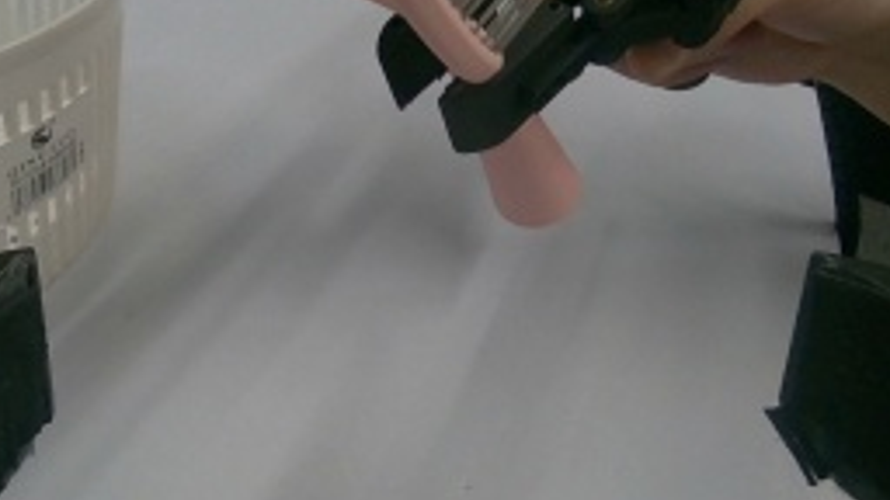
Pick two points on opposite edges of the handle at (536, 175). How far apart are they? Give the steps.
Physical size ≈ 2.8 cm
Edge pixels: (495, 204), (566, 155)
Size in the image = √((566 - 495)² + (204 - 155)²) = 86 px
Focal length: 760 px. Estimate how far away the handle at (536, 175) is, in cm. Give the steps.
Distance from the camera = focal length · physical size / size in the image = 760 · 2.8 / 86 = 24.7 cm
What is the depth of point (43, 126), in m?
0.213
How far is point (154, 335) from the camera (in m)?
0.258
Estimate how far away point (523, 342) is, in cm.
28.5
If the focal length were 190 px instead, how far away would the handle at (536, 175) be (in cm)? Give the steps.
Distance from the camera = focal length · physical size / size in the image = 190 · 2.8 / 86 = 6.2 cm
